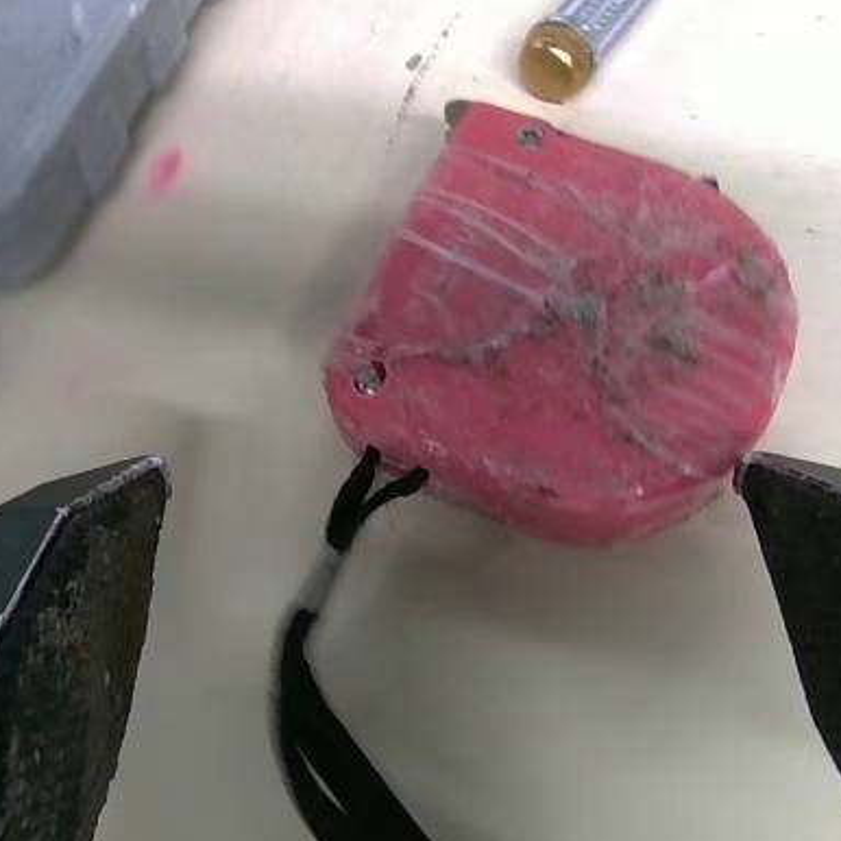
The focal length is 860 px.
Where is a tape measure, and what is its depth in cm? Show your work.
Location: (576, 347)
Opposite edges: (378, 266), (771, 413)
Span in the image = √((771 − 378)² + (413 − 266)²) = 420 px
Actual span ≈ 5.4 cm
Distance from the camera = focal length × actual span ÷ span in the image = 860 × 5.4 ÷ 420 = 11.1 cm
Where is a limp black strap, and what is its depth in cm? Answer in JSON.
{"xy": [323, 750], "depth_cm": 10.2}
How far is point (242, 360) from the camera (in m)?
0.13
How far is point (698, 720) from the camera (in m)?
0.10
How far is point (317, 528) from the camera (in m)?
0.12
